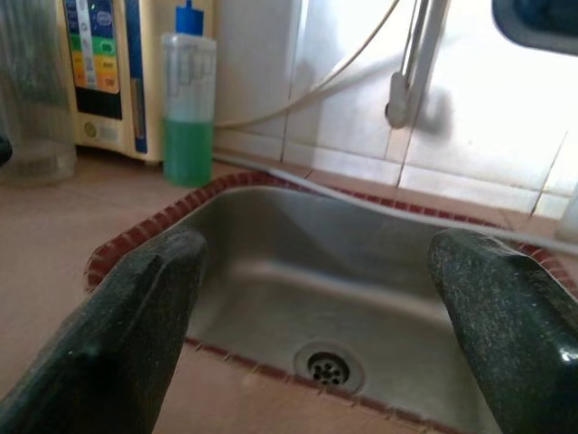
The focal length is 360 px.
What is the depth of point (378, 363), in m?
0.44
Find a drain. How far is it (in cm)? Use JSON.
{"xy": [323, 362], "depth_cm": 44.1}
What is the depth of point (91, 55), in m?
0.43
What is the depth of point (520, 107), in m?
0.48
